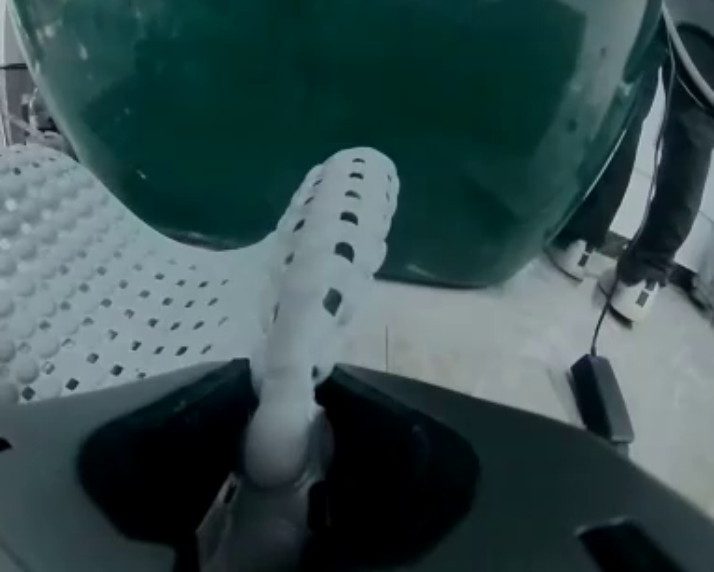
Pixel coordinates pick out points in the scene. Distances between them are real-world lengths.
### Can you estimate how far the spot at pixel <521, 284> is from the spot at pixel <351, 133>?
45.9 centimeters

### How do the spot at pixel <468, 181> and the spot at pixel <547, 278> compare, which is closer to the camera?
the spot at pixel <468, 181>

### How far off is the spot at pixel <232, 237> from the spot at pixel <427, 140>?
26.6 centimeters

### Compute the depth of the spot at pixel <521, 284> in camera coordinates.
53.5 centimeters

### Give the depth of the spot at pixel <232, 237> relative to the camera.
34.2 centimeters

